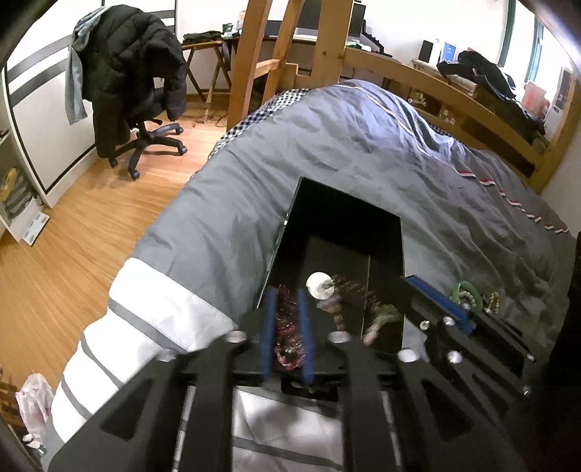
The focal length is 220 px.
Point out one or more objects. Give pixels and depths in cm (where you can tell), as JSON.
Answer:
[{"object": "dark red beaded bracelet", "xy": [289, 334]}, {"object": "black jacket", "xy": [134, 72]}, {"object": "black open box", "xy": [349, 214], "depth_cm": 23.1}]

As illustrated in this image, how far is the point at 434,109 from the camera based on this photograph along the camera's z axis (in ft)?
3.581

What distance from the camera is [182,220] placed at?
0.644ft

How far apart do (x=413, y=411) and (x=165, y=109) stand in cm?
140.9

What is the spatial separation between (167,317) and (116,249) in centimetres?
98.7

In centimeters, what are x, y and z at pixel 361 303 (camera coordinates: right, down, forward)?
(7.6, 6.5, 22.2)

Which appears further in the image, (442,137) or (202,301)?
(442,137)

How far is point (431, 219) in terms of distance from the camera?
0.291m

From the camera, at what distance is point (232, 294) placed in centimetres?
18.6

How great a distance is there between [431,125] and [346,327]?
0.722 m

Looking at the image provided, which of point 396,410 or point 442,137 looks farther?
point 442,137

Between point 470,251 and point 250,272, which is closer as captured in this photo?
point 250,272

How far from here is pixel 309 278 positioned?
0.749 feet

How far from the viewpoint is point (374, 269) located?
237 mm

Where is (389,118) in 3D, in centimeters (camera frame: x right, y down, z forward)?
(21.6, -26.4, 39.0)

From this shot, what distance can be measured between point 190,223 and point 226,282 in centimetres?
6.6

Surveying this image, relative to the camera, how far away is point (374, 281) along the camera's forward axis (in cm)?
22.8

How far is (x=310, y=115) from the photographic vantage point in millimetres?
311
